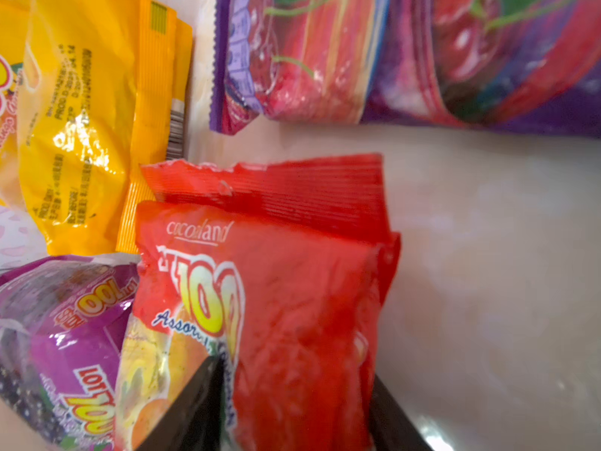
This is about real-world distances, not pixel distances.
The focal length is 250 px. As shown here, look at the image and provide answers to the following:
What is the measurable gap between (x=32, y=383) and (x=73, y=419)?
3.1 cm

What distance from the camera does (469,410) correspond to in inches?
3.32

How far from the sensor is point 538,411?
2.98 inches

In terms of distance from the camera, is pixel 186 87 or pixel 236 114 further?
pixel 186 87

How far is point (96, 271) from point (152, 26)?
5.97 inches

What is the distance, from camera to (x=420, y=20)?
0.06 meters

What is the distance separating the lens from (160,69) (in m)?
0.13

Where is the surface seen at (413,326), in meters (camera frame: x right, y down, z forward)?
(0.039, 0.033, 0.092)

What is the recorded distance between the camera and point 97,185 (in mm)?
121

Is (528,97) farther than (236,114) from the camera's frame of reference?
No

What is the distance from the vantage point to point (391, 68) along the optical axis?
0.223ft

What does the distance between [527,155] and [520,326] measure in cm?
4.5

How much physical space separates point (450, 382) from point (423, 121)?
0.08m

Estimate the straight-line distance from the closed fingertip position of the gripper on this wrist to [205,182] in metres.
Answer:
0.07

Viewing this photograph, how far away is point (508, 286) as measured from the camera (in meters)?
0.08

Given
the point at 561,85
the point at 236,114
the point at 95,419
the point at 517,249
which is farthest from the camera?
the point at 95,419

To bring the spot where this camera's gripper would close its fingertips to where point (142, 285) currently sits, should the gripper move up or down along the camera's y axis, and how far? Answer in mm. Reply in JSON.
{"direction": "up", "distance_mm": 29}

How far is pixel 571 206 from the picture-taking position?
7.1 cm

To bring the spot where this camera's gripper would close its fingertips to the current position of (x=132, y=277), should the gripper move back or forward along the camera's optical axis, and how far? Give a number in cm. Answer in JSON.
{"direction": "forward", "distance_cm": 7.6}

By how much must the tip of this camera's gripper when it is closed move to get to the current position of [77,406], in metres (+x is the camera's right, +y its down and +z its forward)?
(-0.115, 0.042, 0.035)

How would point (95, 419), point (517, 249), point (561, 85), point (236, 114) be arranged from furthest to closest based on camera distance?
point (95, 419), point (236, 114), point (517, 249), point (561, 85)

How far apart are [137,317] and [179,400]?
0.04 m

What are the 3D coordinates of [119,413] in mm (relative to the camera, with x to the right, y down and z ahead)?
(-66, 64, 86)

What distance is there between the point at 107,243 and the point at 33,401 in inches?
4.03

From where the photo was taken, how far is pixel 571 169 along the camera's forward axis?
0.07 m

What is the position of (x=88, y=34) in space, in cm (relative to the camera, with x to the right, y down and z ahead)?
(-9.6, -8.0, 10.7)

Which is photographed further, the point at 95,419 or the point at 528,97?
the point at 95,419
